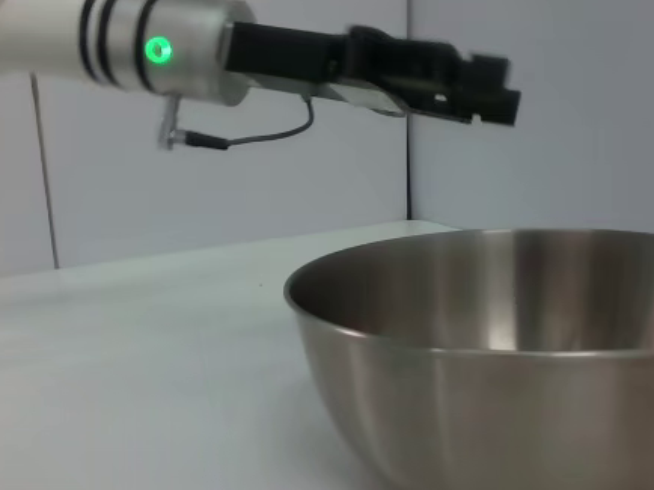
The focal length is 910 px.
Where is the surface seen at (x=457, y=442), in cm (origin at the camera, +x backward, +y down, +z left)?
(-34.9, 7.6, -5.0)

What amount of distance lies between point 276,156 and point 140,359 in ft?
1.34

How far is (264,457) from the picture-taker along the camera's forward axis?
1.468 ft

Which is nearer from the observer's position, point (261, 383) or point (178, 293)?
point (261, 383)

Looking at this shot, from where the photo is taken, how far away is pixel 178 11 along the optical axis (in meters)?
0.50

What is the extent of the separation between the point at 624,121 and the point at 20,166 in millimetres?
538

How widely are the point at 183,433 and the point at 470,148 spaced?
0.56 m

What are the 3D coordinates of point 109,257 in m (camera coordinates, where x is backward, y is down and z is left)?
(-0.913, 0.012, 0.219)

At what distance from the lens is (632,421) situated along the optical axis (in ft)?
1.09

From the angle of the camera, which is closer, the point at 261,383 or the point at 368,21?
the point at 261,383

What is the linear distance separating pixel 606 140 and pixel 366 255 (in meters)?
0.37

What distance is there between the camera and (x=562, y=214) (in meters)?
0.84

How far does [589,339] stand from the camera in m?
0.49

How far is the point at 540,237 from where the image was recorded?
1.666 feet

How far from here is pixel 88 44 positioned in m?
0.51

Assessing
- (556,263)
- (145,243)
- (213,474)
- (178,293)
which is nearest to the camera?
(213,474)

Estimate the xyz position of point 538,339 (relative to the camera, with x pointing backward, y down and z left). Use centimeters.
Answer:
(-50.3, 5.2, -11.6)

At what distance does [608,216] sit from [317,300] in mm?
421

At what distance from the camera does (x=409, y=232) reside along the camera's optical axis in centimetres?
100.0

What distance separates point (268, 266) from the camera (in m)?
0.88

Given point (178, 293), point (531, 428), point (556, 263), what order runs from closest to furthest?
point (531, 428) → point (556, 263) → point (178, 293)

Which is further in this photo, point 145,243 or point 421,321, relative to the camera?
point 145,243

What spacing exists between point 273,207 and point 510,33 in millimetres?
297
